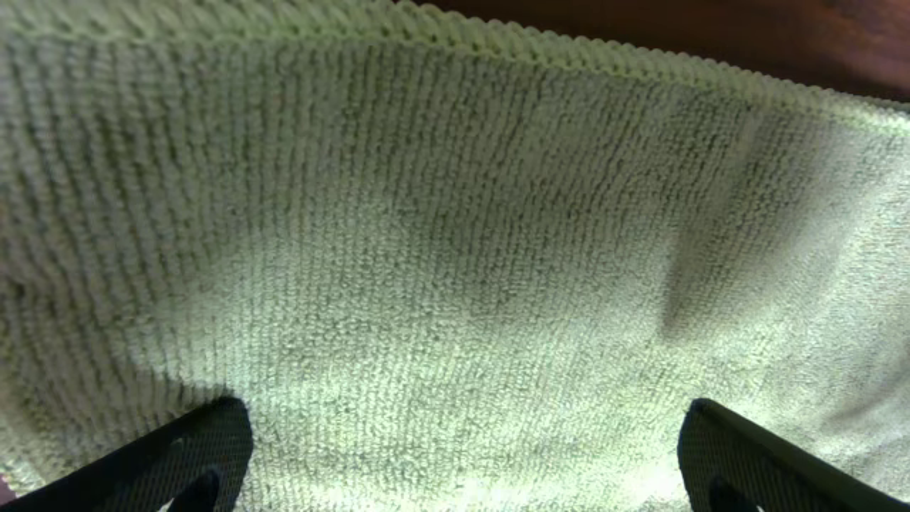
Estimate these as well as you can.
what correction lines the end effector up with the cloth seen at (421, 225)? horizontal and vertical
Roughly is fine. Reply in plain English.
1 cm to the left and 4 cm up, then it's aligned.

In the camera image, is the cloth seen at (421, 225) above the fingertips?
Yes.

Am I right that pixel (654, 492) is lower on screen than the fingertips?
Yes.

